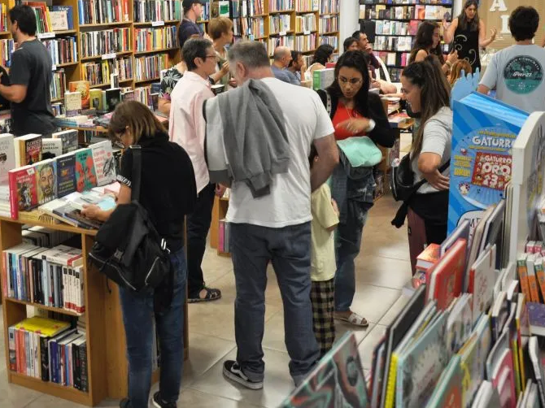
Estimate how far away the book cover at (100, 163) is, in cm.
411.7
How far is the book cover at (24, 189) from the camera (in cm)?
365.6
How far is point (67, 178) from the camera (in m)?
3.89
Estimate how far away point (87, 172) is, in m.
4.00
